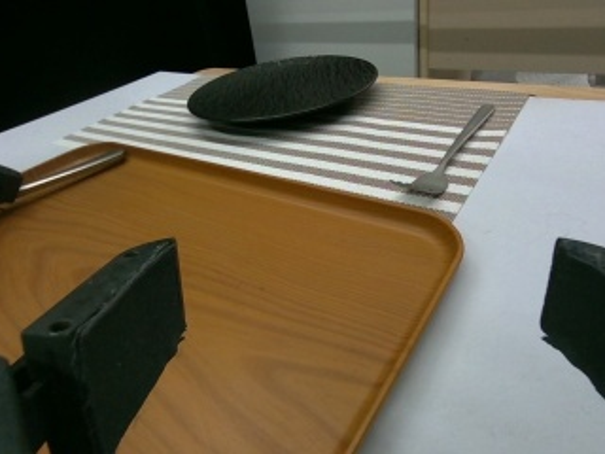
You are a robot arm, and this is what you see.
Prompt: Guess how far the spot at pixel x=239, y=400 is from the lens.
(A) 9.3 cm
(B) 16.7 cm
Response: B

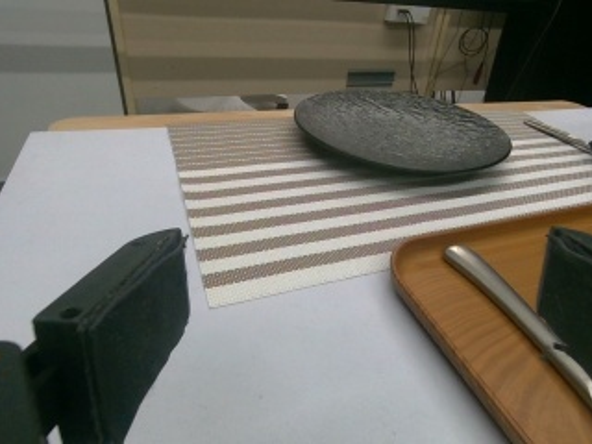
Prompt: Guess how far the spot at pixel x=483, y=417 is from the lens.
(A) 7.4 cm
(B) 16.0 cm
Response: B

